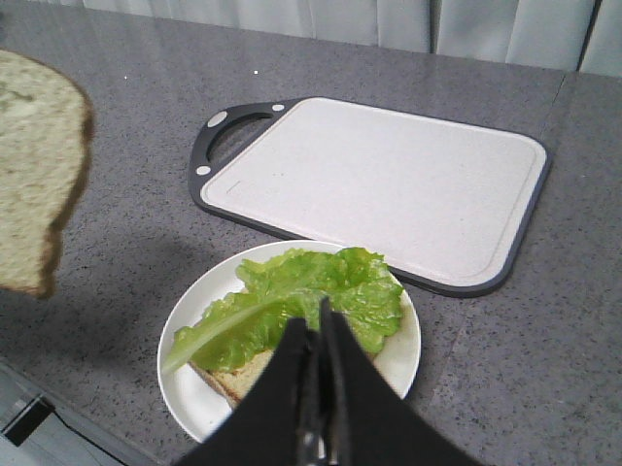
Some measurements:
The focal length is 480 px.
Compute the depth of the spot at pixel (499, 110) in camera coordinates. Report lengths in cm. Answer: 57.7cm, roughly.
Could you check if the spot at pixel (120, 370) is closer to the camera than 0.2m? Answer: nope
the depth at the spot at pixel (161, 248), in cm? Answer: 45.0cm from the camera.
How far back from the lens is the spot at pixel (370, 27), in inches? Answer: That's 28.9in.
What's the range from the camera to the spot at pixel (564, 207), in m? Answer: 0.441m from the camera.
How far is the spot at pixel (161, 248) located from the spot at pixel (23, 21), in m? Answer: Around 0.843m.
